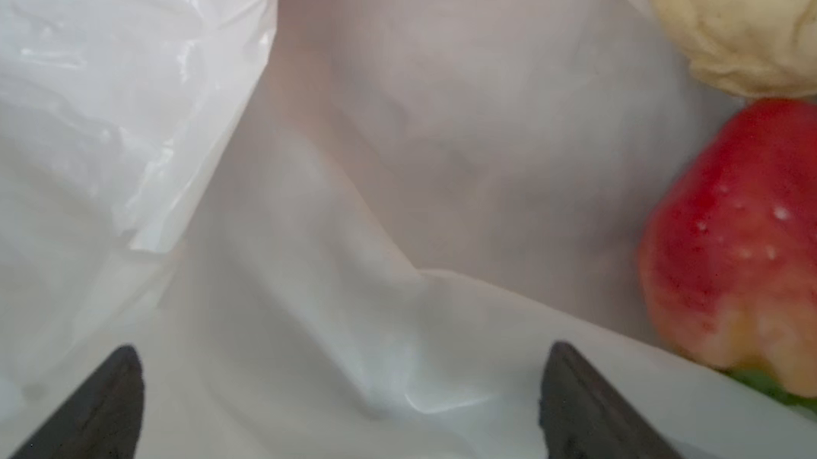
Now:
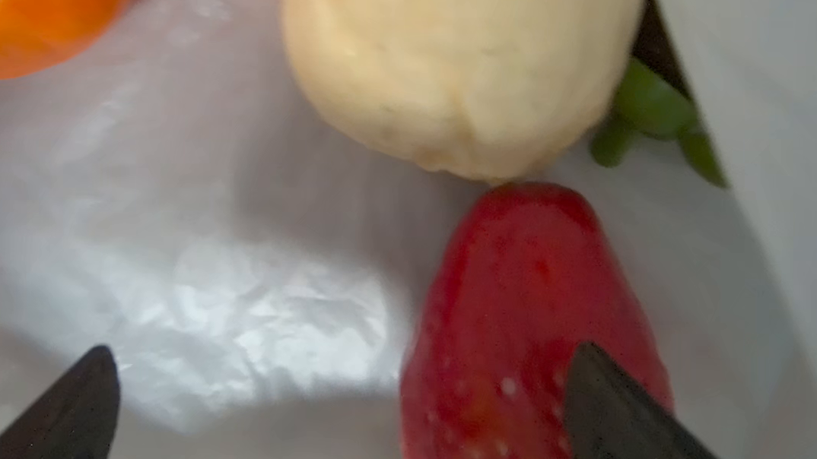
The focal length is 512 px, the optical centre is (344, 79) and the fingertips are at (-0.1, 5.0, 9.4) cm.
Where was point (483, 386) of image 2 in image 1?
[759, 208]
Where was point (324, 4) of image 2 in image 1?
out of view
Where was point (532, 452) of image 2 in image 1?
[797, 260]
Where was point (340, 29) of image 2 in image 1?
out of view
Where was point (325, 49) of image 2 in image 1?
out of view
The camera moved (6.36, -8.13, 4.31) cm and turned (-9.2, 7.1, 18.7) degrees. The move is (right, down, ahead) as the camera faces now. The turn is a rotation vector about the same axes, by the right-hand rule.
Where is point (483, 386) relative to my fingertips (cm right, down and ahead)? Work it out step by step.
Match in image 1: (759, 208)
Lens distortion: small
Corrected for the turn = (759, 208) rotated by (9.2, -7.1, -18.7) degrees = (666, 1)
Parallax in y = 1 - 386 = -385 px
Pixels from centre = 1 - 79 = -78 px
Depth = (focal length * move down - pixels from centre * move ahead) / parallax = (512 * (-8.13) - (-78) * 4.31) / (-385) = (-4162.56 - (-336.18)) / (-385) = -3826.38 / (-385) = 9.9 cm
Right of the camera ~ 2.7 cm
Down from the camera ~ 5.6 cm
From the fingertips = (right, down, depth) - fingertips = (2.7, 5.6, 9.9) - (-0.1, 5.0, 9.4) = (2.8, 0.6, 0.5) cm
Is that point where the fingertips would close? maybe
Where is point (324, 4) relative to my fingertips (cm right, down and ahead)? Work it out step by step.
Match in image 1: out of view, so can't triangulate
Estimated depth ~ 9.2 cm
Right of the camera = (x - centre x) * depth / focal length = (324 - 344) * 9.2 / 512 = -0.4 cm
Down from the camera = (y - centre y) * depth / focal length = (4 - 79) * 9.2 / 512 = -1.3 cm
From the fingertips = (right, down, depth) - fingertips = (-0.4, -1.3, 9.2) - (-0.1, 5.0, 9.4) = (-0.3, -6.3, -0.2) cm
Is that point where the fingertips would close? no
